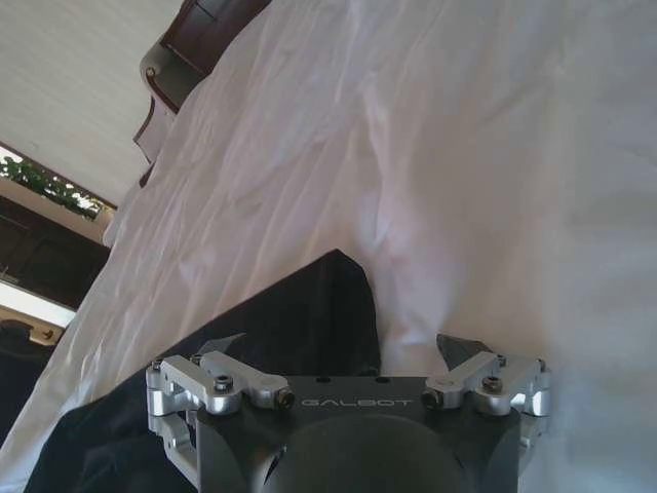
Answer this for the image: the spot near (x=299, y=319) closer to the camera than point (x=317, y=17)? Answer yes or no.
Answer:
yes
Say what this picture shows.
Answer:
A robot gripper is over a wrinkled white cloth surface with a piece of dark fabric lying on it.
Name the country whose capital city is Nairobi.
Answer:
Kenya
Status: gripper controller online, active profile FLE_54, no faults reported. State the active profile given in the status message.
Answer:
FLE_54
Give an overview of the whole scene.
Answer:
A gripper with silver linkages faces a large, rumpled white cloth that looks like bedding, with a dark piece of fabric on it. The view is tilted, and dark wooden furniture, a pale wall and some green leaves can be seen in the background on the left.
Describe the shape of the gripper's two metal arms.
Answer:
They are bent, jointed linkages that mirror each other on either side.
